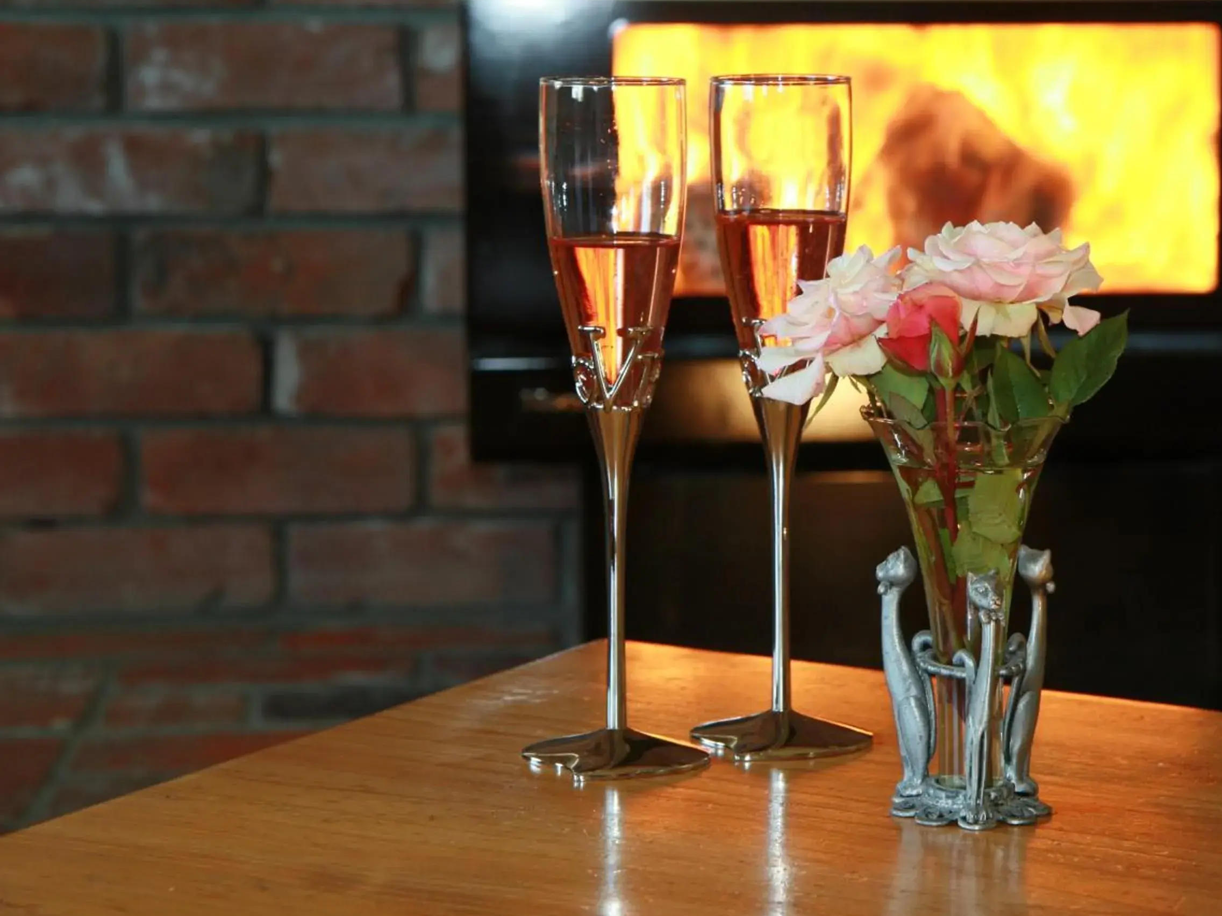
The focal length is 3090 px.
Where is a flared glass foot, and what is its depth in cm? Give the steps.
Position in the image: (615, 755)
Edges: (521, 753), (710, 756)
Size in pixels = √((710 − 521)² + (756 − 753)²) = 189 px
Physical size ≈ 7.2 cm
Depth = focal length × physical size / size in pixels = 3090 × 7.2 / 189 = 117.7 cm
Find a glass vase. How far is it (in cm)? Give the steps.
Position in the image: (960, 545)
Edges: (960, 787), (966, 422)
Size in pixels = √((966 − 960)² + (787 − 422)²) = 365 px
Physical size ≈ 13.0 cm
Depth = focal length × physical size / size in pixels = 3090 × 13.0 / 365 = 110.1 cm
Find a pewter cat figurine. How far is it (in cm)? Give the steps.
Position in the image: (904, 682)
Edges: (894, 553), (913, 808)
Size in pixels = √((913 − 894)² + (808 − 553)²) = 256 px
Physical size ≈ 9.3 cm
Depth = focal length × physical size / size in pixels = 3090 × 9.3 / 256 = 112.3 cm
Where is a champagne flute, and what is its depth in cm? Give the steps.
Position in the image: (613, 329)
Edges: (608, 78), (618, 774)
Size in pixels = √((618 − 608)² + (774 − 78)²) = 696 px
Physical size ≈ 26.2 cm
Depth = focal length × physical size / size in pixels = 3090 × 26.2 / 696 = 116.3 cm
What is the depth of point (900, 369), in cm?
110.2
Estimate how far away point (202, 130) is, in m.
2.176
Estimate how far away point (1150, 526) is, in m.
2.026
